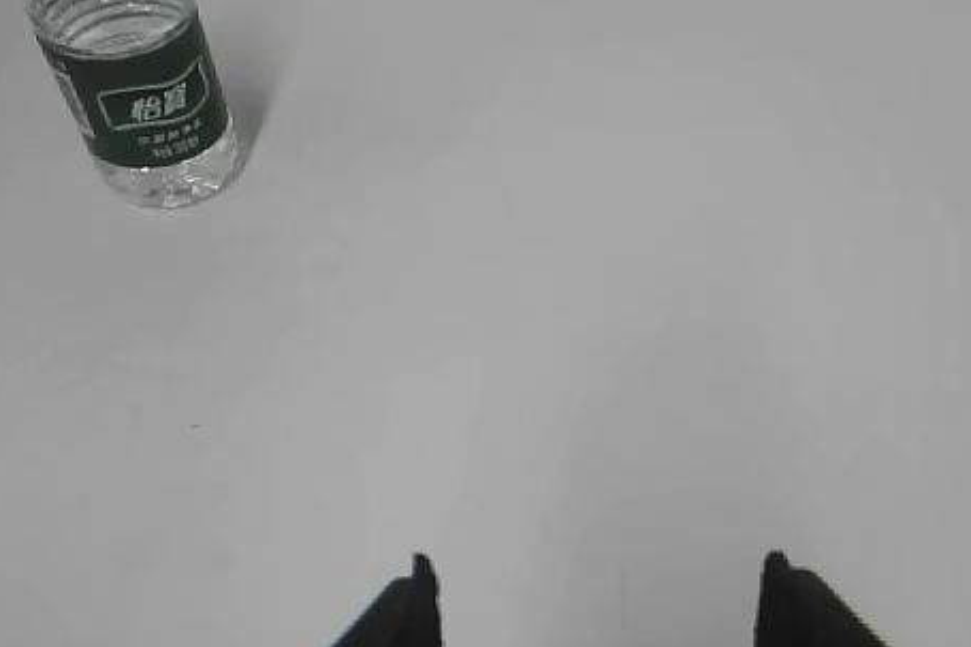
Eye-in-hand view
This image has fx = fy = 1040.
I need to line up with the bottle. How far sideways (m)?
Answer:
left 0.168
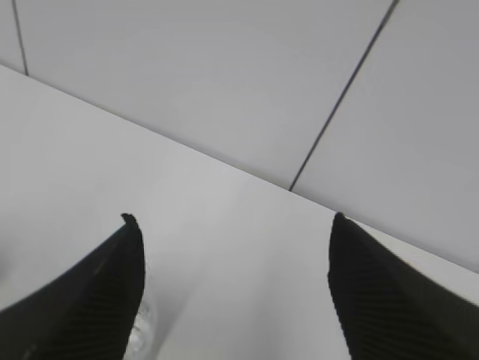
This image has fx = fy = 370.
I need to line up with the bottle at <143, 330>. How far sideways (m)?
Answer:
left 0.082
